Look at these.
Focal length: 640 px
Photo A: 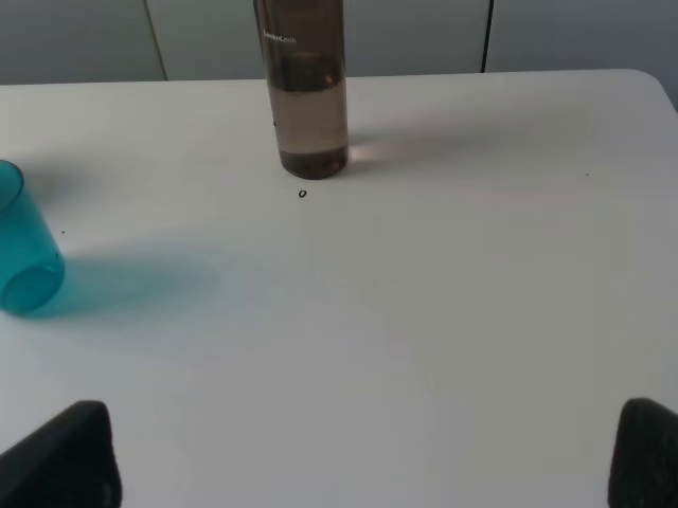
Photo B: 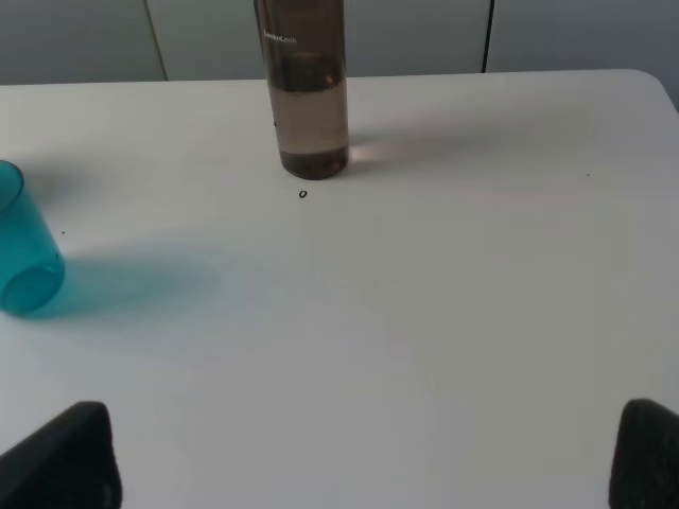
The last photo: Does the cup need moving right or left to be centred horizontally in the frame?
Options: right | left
right

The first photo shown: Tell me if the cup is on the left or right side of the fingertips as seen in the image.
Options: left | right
left

